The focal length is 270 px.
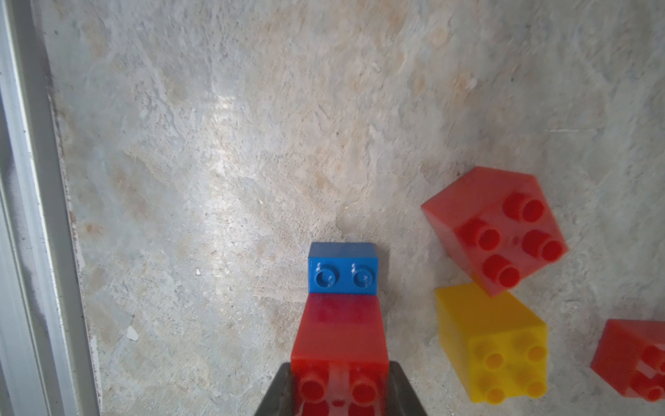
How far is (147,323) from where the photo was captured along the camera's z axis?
148 millimetres

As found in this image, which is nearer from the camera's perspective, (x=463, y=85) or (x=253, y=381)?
(x=463, y=85)

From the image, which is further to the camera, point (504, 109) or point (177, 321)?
point (177, 321)

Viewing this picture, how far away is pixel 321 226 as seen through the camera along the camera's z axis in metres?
0.13

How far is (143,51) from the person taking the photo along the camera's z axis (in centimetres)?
11.9

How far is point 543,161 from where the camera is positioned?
0.12 metres

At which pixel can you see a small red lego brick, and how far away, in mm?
(340, 341), 90 mm

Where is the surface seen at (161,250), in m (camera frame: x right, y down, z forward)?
(-0.087, 0.020, 0.138)

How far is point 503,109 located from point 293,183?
100mm

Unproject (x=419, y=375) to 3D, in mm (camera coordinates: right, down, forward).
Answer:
(51, 92, 152)

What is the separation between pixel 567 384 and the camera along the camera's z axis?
0.15 metres

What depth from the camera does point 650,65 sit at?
11.3 centimetres

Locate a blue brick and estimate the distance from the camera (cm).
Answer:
(343, 272), 11.8 cm

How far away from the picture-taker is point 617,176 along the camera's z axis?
124 mm

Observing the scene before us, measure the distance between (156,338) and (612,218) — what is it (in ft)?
0.81

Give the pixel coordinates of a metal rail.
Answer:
(19,259)

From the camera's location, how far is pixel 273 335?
148 mm

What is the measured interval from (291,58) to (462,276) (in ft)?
0.42

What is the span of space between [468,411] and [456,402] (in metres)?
0.01
